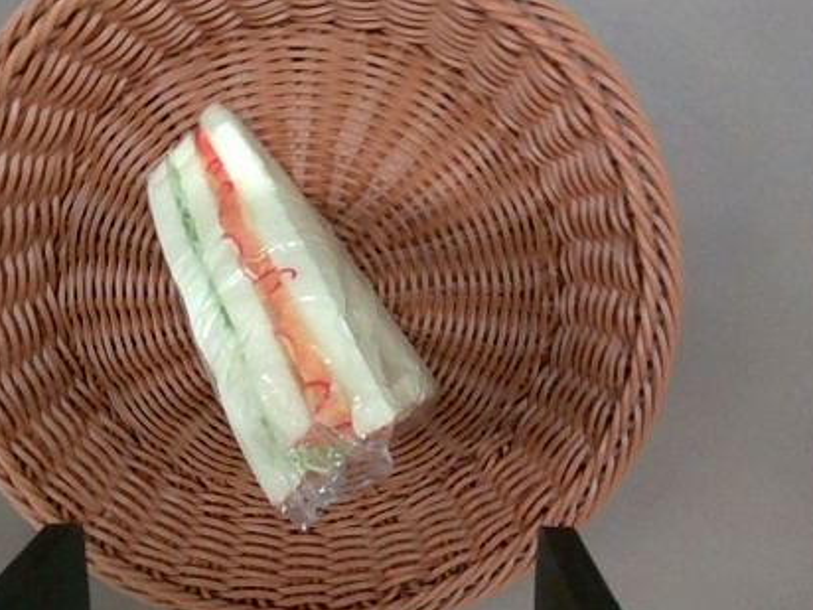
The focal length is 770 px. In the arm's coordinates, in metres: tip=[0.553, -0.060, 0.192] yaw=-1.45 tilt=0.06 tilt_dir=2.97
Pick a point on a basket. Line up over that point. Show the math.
Basket: pixel (527, 202)
Spot straight below the gripper: (335, 423)
Offset right in the picture: about 0.075 m
Offset up in the picture: about 0.052 m
Picture right, in the arm's axes = (cos(yaw), sin(yaw)) = (cos(-1.45), sin(-1.45)) = (0.121, -0.993)
Picture up, in the arm's axes = (-sin(yaw), cos(yaw)) = (0.993, 0.121)
Move = offset right * picture right + offset up * picture up = 0.075 * (0.121, -0.993) + 0.052 * (0.993, 0.121) = (0.061, -0.068) m
Goal = tip + move = (0.553, -0.060) + (0.061, -0.068) = (0.614, -0.128) m
Distance to move = sqrt(0.061^2 + (-0.068)^2) = 0.091 m
Lined up to begin with (within 0.02 m)? 0.091 >= 0.02, so no
